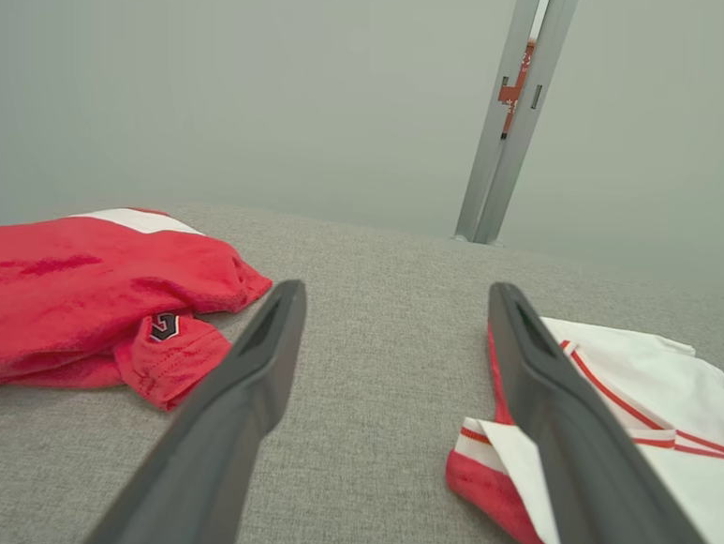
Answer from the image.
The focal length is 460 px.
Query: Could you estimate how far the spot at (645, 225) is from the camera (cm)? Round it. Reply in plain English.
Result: I'd say 75 centimeters.
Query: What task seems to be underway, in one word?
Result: Laundry
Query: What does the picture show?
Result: A gripper's two grey fingers are held over a grey fabric surface with a red garment on the left and a white and red one on the right.
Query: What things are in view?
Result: Two garments, gripper fingers, grey fabric surface, metal post, pale wall
